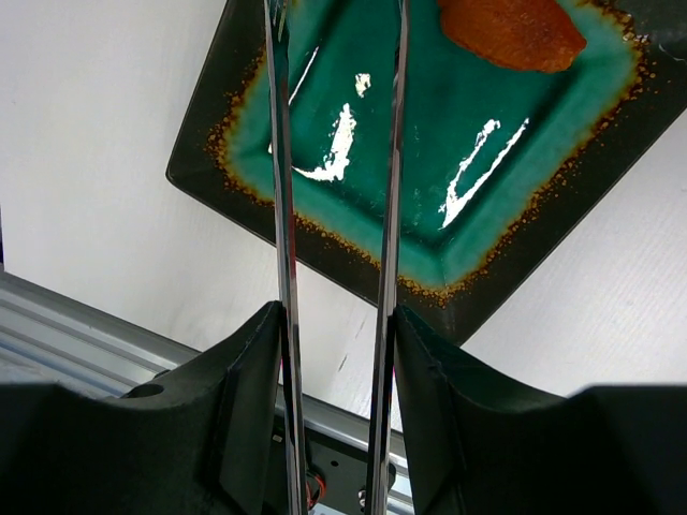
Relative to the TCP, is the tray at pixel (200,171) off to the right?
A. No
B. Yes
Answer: A. No
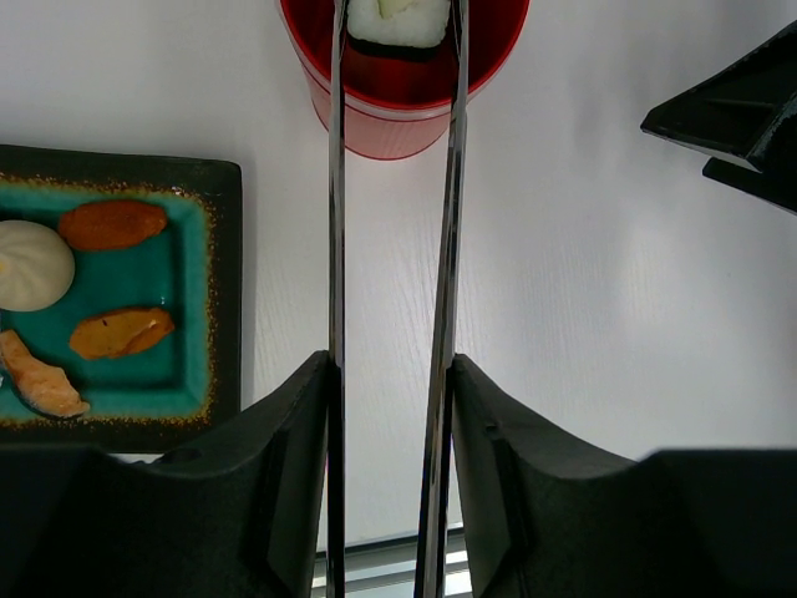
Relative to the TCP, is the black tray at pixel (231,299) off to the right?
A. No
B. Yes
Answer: A. No
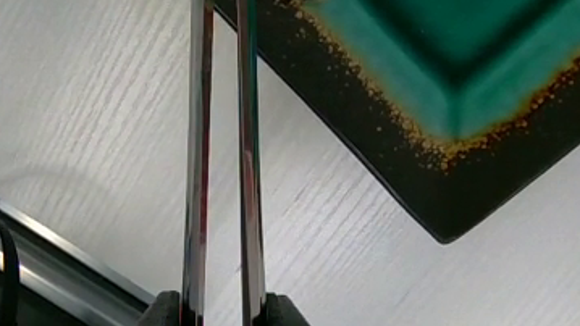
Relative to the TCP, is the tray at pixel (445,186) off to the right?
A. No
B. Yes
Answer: B. Yes
